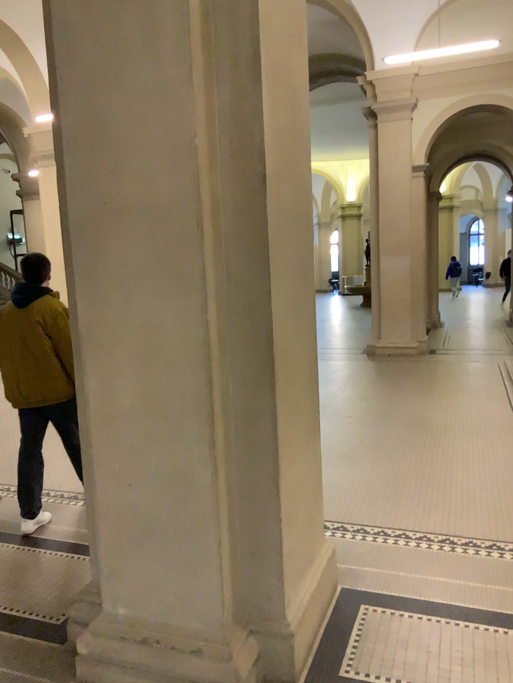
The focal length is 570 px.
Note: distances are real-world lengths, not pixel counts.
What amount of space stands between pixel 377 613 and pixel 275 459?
39.3 inches

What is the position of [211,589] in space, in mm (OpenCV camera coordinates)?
(-164, 949, 2098)

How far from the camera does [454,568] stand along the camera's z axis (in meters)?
2.91

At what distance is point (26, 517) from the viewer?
3.68 m

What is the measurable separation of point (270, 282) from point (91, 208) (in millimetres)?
706

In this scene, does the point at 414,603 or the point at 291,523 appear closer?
the point at 291,523

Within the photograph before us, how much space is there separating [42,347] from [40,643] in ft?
5.67

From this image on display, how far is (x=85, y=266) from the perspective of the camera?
2.10 meters

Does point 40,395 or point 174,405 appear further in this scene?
point 40,395

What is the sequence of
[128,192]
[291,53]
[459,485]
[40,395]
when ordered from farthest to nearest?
[459,485]
[40,395]
[291,53]
[128,192]

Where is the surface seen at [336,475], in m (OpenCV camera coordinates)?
(0.61, 1.06, 4.27)

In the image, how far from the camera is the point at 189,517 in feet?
6.84

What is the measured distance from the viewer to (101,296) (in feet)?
6.84

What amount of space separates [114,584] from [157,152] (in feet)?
5.46

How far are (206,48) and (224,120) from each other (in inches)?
9.6

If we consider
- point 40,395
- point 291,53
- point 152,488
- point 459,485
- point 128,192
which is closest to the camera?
point 128,192

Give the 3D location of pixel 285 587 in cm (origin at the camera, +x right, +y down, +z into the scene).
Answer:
(12, 103, 230)

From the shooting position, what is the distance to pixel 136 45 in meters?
1.90

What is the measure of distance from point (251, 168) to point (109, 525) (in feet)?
4.84

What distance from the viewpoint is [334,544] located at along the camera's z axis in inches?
126

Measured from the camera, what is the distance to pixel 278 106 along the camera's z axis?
2.21 meters

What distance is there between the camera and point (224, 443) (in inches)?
83.2

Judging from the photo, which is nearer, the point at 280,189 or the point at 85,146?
the point at 85,146
